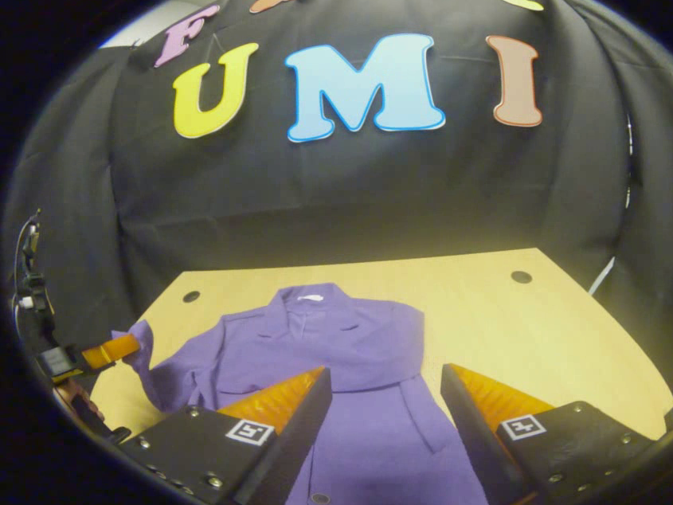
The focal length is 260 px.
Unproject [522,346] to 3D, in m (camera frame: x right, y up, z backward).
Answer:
(0.299, -0.181, -0.312)

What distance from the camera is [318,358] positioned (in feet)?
1.224

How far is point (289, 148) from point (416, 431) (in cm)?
63.8

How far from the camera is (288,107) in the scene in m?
0.497

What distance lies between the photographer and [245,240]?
68.7 cm

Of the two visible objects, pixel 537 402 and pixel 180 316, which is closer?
pixel 537 402

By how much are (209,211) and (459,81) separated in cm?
73.5

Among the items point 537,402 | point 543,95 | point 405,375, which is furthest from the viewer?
point 543,95

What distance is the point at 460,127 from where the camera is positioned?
0.452 meters

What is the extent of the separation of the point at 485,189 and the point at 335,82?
1.494 feet

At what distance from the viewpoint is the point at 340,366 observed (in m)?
0.346

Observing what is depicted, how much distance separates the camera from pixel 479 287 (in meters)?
0.483

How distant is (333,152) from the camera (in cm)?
52.9

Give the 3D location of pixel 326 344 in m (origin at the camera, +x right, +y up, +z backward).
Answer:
(-0.022, -0.173, -0.402)

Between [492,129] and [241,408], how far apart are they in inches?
26.28

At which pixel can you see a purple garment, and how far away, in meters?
[350,374], 0.324 meters

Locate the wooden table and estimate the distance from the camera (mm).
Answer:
(549, 334), 312 mm

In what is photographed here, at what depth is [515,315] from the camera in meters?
0.384

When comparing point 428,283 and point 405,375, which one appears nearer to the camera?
point 405,375
